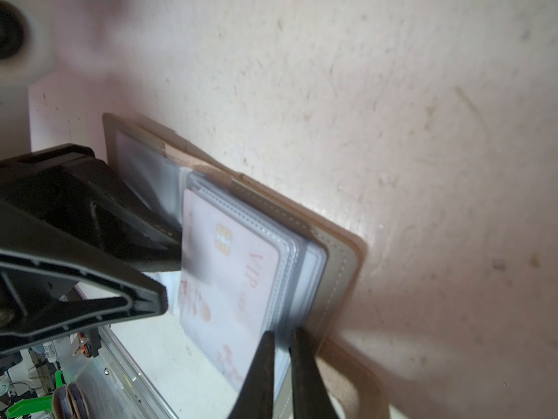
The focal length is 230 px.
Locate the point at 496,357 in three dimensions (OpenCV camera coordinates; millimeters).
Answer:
(58, 37, 61)

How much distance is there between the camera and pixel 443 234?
0.061 metres

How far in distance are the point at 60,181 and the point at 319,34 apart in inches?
5.62

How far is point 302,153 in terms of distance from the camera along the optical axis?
0.078 metres

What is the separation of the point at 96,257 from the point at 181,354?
0.391ft

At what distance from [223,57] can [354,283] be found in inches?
3.51

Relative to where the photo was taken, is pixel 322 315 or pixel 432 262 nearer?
pixel 432 262

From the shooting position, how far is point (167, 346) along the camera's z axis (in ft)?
0.634

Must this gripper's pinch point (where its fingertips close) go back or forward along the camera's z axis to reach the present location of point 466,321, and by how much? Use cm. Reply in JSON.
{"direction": "back", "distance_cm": 3.1}

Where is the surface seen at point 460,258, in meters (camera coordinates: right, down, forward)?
(0.048, 0.012, 0.060)

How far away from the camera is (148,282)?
0.100 meters

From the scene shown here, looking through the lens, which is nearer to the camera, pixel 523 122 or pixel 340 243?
pixel 523 122

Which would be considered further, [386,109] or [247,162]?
[247,162]

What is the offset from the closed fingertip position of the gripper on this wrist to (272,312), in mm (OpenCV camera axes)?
(-3, -13, -3)

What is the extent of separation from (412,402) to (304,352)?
40 millimetres

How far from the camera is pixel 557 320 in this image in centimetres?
5.2

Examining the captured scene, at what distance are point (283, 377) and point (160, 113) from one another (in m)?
0.130

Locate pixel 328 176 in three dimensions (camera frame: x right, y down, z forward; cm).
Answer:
(1.6, -1.0, 7.5)

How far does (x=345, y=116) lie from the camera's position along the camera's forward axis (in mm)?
67

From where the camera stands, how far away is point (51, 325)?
10.6 cm

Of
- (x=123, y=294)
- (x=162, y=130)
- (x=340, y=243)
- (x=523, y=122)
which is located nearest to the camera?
(x=523, y=122)

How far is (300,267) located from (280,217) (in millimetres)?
19

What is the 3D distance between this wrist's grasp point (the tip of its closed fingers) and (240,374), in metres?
0.037

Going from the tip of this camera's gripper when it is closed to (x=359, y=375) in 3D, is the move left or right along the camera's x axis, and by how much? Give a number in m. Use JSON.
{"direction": "right", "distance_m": 0.029}

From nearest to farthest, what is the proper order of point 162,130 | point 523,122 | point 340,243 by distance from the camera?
point 523,122 → point 340,243 → point 162,130

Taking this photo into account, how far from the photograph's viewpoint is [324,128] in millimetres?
71

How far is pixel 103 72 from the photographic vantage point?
0.142m
